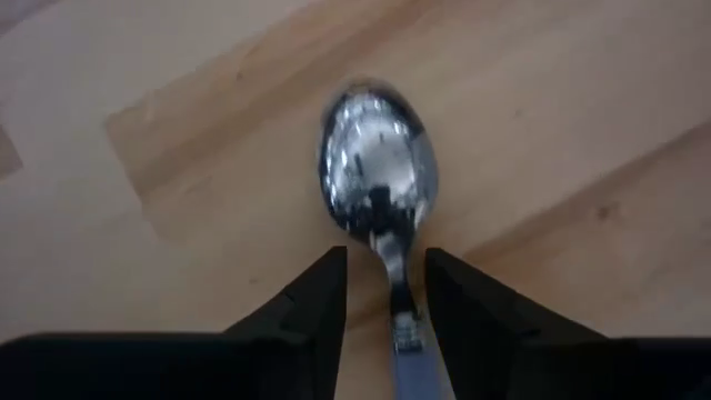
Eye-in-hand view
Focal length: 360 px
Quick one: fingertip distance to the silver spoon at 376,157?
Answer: 3.5 cm
